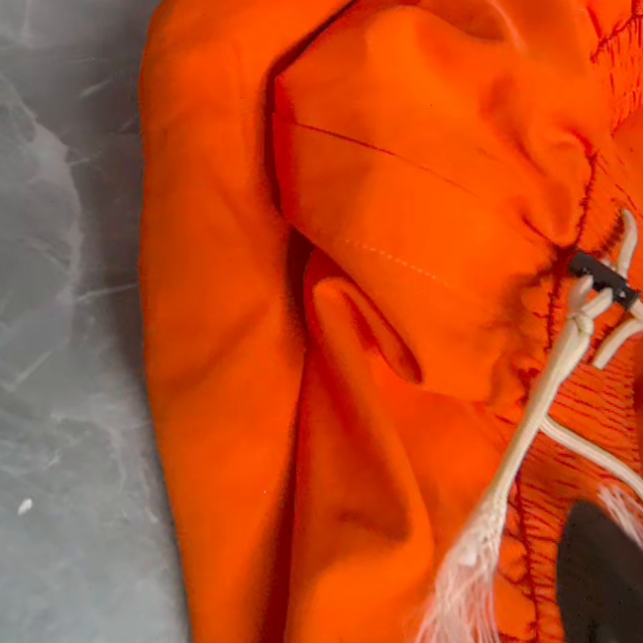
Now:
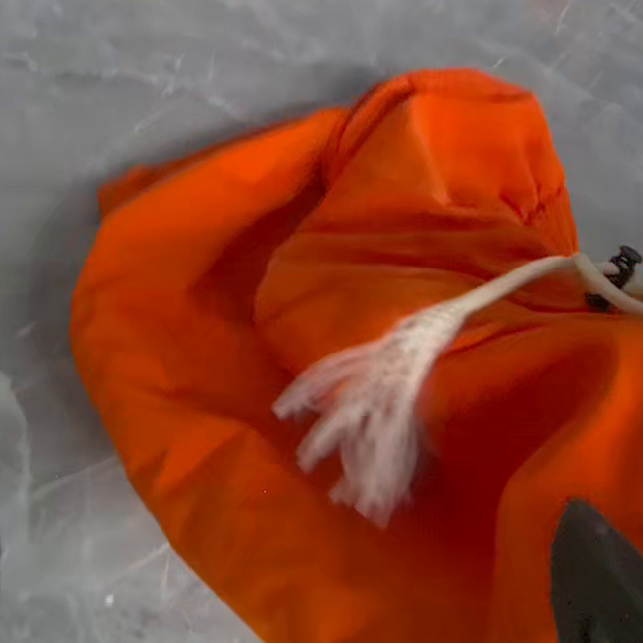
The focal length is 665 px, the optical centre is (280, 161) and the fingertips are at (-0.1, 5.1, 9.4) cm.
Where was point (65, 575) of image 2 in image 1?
[109, 403]
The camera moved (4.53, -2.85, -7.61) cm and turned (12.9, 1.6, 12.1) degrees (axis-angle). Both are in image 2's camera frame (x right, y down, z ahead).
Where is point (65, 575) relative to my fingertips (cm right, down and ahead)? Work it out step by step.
Same point in image 1: (109, 403)
Lens distortion: small
With the camera's turn undone = (109, 403) rotated by (-12.9, -1.6, -12.1) degrees = (145, 631)
Disparity in x = 145 - 65 = 80 px
Pixels from centre = 145 - 280 = -135 px
Depth = (focal length * move right - pixels from centre * move ahead) / disparity = (665 * 4.53 - (-135) * (-7.61)) / 80 = (3012.45 - 1027.35) / 80 = 1985.1 / 80 = 24.8 cm
Right of the camera ≈ -8.0 cm
Down from the camera ≈ 14.4 cm
From the fingertips = (right, down, depth) - fingertips = (-8.0, 14.4, 24.8) - (-0.1, 5.1, 9.4) = (-7.9, 9.3, 15.4) cm
If I closed now, would that point be between the fingertips? no
